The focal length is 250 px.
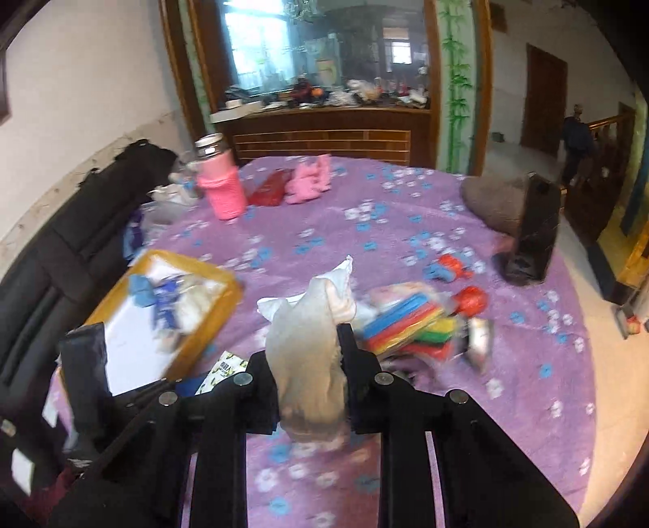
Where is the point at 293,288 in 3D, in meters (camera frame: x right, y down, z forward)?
(-0.026, 0.029, 0.352)

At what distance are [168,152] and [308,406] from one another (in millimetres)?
1648

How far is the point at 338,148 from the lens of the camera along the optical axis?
109.9 centimetres

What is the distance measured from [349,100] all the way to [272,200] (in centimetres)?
77.2

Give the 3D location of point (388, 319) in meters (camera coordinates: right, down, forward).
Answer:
(0.079, 0.053, 0.246)

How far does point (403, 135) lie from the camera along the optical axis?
3.190 feet

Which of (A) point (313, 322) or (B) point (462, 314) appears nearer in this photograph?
(A) point (313, 322)

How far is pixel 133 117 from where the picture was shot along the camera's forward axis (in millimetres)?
1088

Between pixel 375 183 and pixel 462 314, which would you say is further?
pixel 375 183

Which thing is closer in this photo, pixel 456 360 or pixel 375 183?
pixel 456 360

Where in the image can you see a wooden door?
(544, 101)

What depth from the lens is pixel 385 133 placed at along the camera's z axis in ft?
3.25

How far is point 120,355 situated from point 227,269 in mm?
237

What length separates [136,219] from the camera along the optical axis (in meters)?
1.03

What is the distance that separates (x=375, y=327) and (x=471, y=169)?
124.5cm

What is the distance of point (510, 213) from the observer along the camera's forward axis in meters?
0.37

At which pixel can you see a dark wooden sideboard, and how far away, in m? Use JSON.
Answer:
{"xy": [324, 134], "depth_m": 1.072}

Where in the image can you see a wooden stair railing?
[609, 121]

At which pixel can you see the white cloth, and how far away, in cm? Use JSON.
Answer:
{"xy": [312, 345], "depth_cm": 9.7}

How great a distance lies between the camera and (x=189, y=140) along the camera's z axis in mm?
1481

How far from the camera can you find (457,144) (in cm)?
101.3

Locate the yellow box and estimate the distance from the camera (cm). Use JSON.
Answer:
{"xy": [202, 332], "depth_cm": 28.9}
